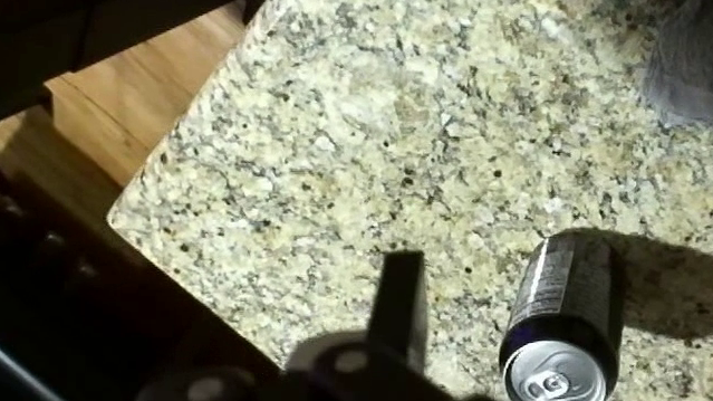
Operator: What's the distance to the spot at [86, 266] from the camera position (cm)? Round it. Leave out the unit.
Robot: 182
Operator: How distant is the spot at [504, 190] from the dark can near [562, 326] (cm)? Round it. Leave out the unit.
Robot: 13
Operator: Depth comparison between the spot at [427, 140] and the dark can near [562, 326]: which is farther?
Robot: spot at [427, 140]
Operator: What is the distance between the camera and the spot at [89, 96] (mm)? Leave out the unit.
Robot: 1689
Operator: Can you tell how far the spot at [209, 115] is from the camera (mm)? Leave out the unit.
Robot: 564
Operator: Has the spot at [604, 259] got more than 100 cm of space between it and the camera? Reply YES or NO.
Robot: NO
